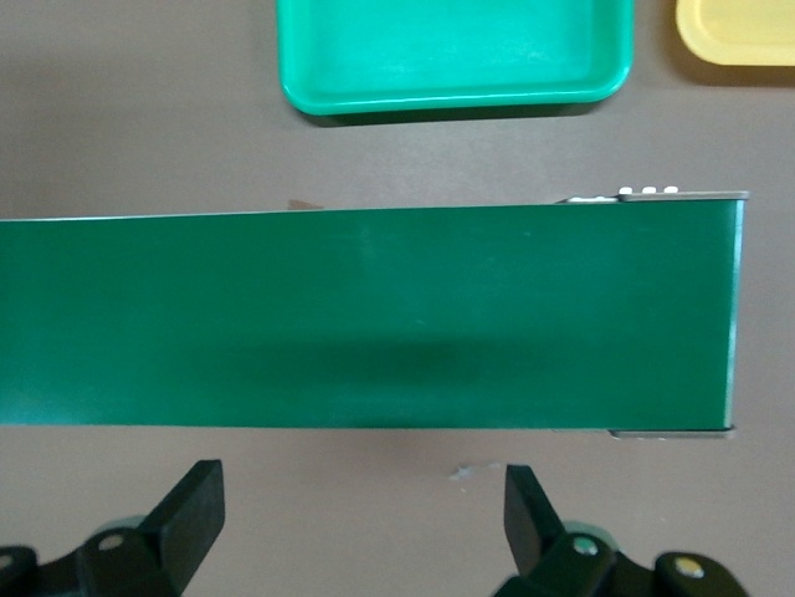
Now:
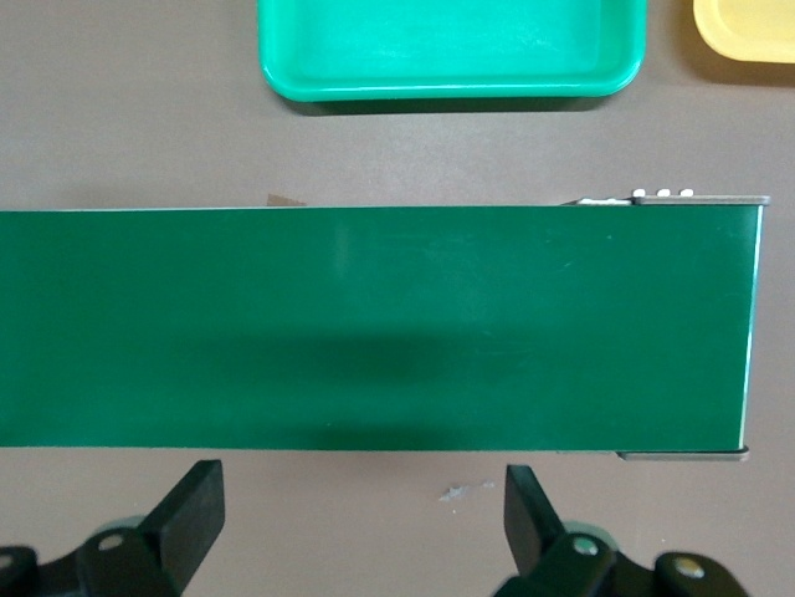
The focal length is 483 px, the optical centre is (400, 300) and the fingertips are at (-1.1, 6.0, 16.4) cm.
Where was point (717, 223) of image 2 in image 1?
[698, 217]
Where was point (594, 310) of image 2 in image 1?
[585, 300]
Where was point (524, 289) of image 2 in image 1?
[520, 282]
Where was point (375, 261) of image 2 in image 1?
[382, 259]
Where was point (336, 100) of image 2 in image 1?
[348, 112]
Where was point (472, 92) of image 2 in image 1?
[473, 102]
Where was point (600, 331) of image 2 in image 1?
[591, 320]
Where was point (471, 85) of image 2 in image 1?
[472, 95]
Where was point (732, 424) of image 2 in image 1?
[717, 405]
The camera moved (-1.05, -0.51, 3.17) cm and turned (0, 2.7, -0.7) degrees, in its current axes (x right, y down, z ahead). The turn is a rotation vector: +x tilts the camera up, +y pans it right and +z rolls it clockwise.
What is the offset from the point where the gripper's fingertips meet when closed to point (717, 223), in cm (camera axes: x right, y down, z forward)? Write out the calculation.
Match in image 1: (698, 217)
Lens distortion: small
With the camera's turn undone = (698, 217) rotated by (0, -2.7, 0.7) degrees = (668, 223)
Parallax in x = 668 − 717 = -49 px
Pixels from centre = 668 − 400 = 268 px
Depth = (focal length × move right − pixels from centre × move ahead) / parallax = (483 × (-1.05) − 268 × 3.17) / (-49) = (-507.15 − 849.56) / (-49) = -1356.71 / (-49) = 27.7 cm
Right of the camera ≈ 18.4 cm
Down from the camera ≈ -4.5 cm
Offset = (right, down, depth) − fingertips = (18.4, -4.5, 27.7) − (-1.1, 6.0, 16.4) = (19.5, -10.5, 11.3) cm
Would the fingertips close on that exact spot? no
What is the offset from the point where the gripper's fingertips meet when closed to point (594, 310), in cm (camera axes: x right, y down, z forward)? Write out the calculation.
Match in image 1: (585, 300)
Lens distortion: small
With the camera's turn undone = (585, 300) rotated by (0, -2.7, 0.7) degrees = (559, 302)
Parallax in x = 559 − 594 = -35 px
Pixels from centre = 559 − 400 = 159 px
Depth = (focal length × move right − pixels from centre × move ahead) / parallax = (483 × (-1.05) − 159 × 3.17) / (-35) = (-507.15 − 504.03) / (-35) = -1011.18 / (-35) = 28.9 cm
Right of the camera = (x − centre x) × depth / focal length = (594 − 400) × 28.9 / 483 = 11.6 cm
Down from the camera = (y − centre y) × depth / focal length = (310 − 300) × 28.9 / 483 = 0.6 cm
Offset = (right, down, depth) − fingertips = (11.6, 0.6, 28.9) − (-1.1, 6.0, 16.4) = (12.7, -5.4, 12.5) cm
Would the fingertips close on that exact spot? no
